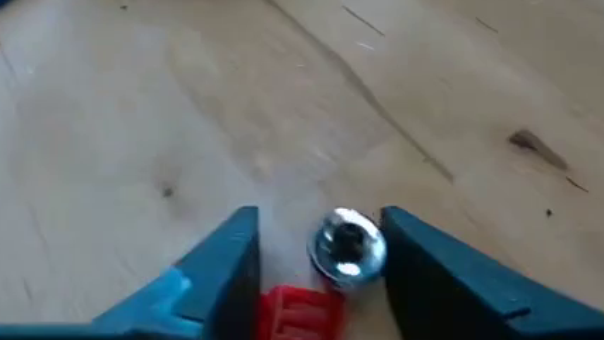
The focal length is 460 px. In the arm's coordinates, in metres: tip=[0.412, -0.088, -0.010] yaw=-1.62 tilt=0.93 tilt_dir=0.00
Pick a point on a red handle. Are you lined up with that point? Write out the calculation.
Red handle: at (298, 325)
Spot straight below the gripper: (325, 225)
Offset right in the picture ≈ -0.007 m
Offset up in the picture ≈ -0.022 m
Picture right, in the arm's axes = (cos(yaw), sin(yaw)) = (cos(-1.62), sin(-1.62)) = (-0.049, -0.999)
Picture up, in the arm's axes = (-sin(yaw), cos(yaw)) = (0.999, -0.049)
Move = offset right × picture right + offset up × picture up = -0.007 × (-0.049, -0.999) + (-0.022) × (0.999, -0.049) = (-0.022, 0.008) m
New position = tip + move = (0.412, -0.088) + (-0.022, 0.008) = (0.390, -0.080) m
Distance to move = √((-0.022)² + 0.008²) = 0.023 m
Lined up (within 0.02 m)? 0.023 ≥ 0.02, so no
